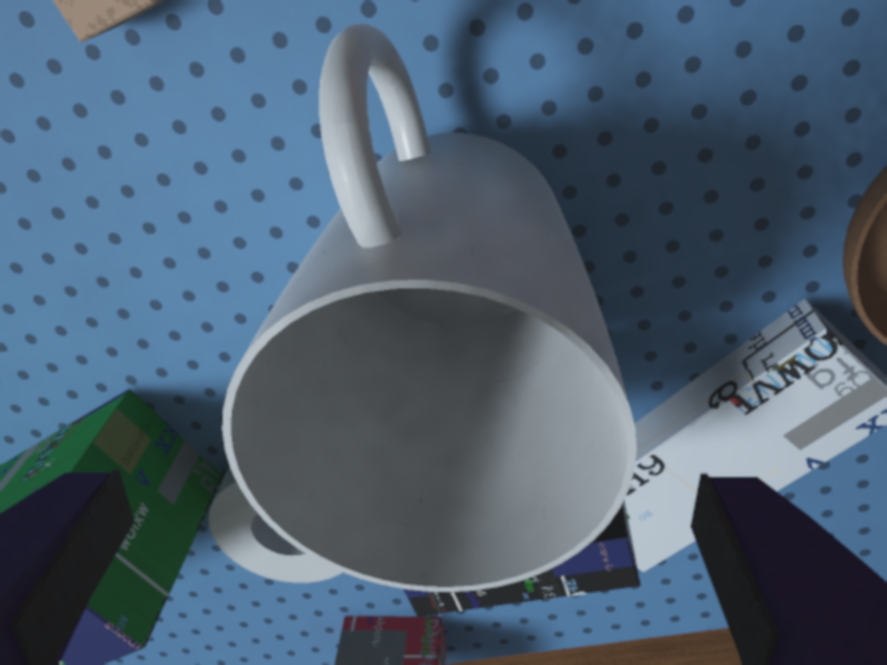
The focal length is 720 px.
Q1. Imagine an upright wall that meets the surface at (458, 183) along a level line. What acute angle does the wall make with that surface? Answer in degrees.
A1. approx. 4 degrees

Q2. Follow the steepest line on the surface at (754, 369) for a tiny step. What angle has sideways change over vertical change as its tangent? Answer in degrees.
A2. approx. 1 degree

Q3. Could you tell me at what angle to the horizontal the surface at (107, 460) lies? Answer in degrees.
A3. approx. 90 degrees

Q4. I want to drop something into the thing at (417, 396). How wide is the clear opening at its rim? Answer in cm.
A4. approx. 9.0 cm

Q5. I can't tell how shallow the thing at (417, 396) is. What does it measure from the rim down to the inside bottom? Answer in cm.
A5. approx. 11.4 cm

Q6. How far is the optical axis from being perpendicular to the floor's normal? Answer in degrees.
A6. approx. 57 degrees

